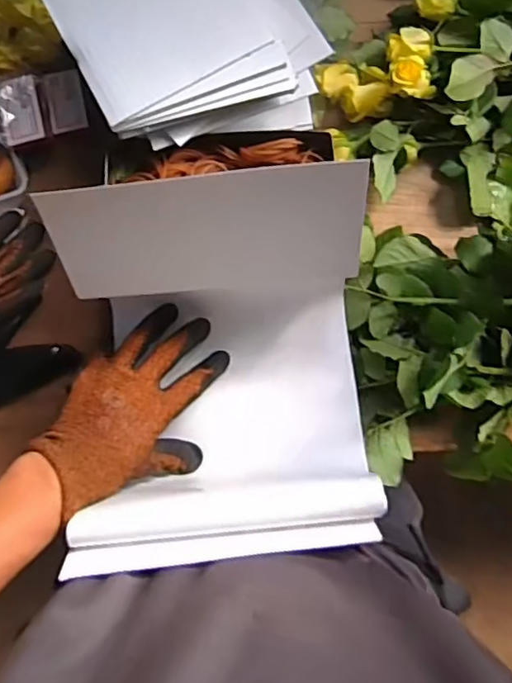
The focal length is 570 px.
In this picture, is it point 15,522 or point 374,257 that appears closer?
point 15,522

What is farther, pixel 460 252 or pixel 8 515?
pixel 460 252

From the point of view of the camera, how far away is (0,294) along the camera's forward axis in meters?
0.556

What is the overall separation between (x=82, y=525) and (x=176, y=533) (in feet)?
0.212

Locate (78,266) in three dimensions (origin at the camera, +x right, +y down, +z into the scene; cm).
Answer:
(-12.9, -5.9, 40.5)

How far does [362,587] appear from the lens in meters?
0.405

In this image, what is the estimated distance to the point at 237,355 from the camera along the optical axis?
527mm

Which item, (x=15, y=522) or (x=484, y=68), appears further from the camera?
(x=484, y=68)

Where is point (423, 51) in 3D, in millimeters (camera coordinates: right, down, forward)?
(168, -291, 512)

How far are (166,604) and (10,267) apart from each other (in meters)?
0.335

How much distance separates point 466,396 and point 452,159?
23.5 cm

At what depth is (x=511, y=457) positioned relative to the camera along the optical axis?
1.785 feet

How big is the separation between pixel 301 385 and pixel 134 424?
0.488 ft

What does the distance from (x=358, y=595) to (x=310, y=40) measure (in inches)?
16.49

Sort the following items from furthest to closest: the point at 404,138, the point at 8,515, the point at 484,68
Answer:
1. the point at 404,138
2. the point at 484,68
3. the point at 8,515

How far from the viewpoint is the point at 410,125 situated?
54.2 cm

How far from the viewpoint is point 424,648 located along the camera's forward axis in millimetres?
360

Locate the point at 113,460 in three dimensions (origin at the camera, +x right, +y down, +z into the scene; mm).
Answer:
(-105, 75, 450)

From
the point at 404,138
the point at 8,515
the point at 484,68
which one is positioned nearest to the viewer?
the point at 8,515

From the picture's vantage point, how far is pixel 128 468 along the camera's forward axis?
1.508 feet

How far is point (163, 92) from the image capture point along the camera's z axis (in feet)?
1.439

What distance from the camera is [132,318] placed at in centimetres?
52.9

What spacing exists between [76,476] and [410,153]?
1.357ft
